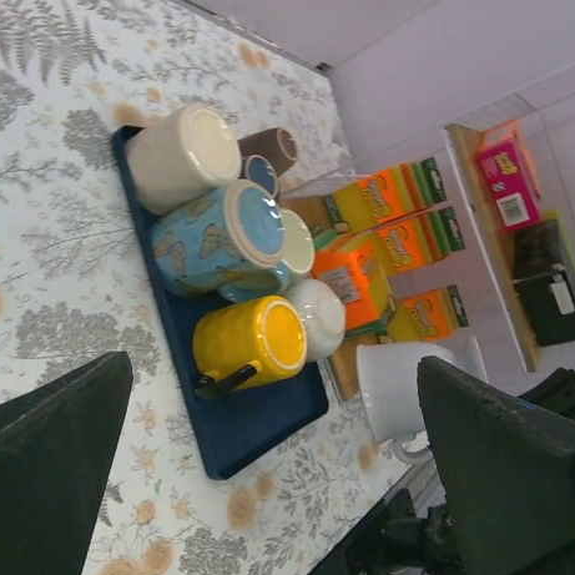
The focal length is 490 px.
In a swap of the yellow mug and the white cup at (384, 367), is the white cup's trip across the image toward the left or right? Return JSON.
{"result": "left"}
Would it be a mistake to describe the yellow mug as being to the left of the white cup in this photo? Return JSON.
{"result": "no"}
